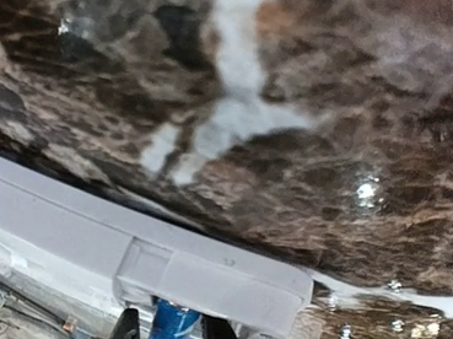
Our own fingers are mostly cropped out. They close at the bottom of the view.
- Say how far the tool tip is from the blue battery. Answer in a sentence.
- That's about 0.4 centimetres.
